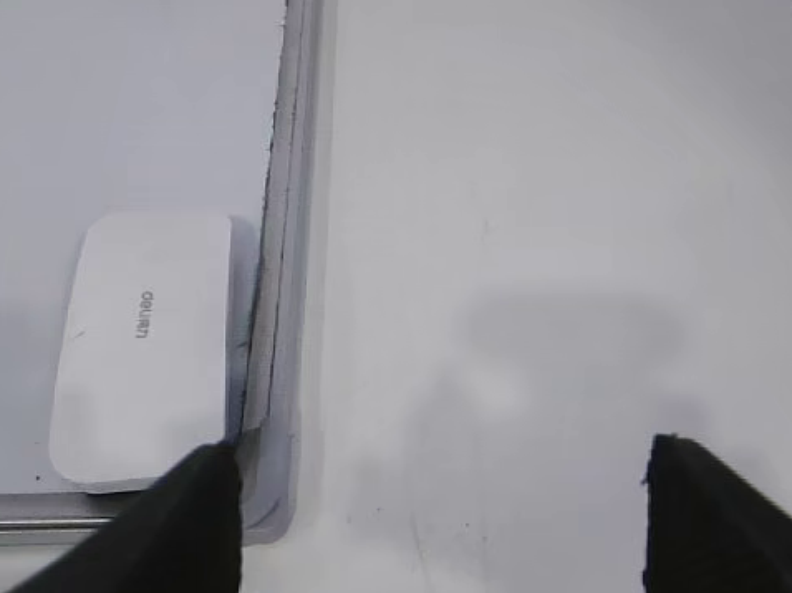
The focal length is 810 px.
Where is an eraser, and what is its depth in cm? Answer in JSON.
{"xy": [144, 347], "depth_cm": 31.0}
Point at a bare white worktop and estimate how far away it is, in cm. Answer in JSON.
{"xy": [577, 202], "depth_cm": 42.7}
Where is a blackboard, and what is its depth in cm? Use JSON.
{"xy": [83, 86], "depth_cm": 44.8}
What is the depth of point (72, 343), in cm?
31.0
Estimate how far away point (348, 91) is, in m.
0.467
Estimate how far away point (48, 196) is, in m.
0.399
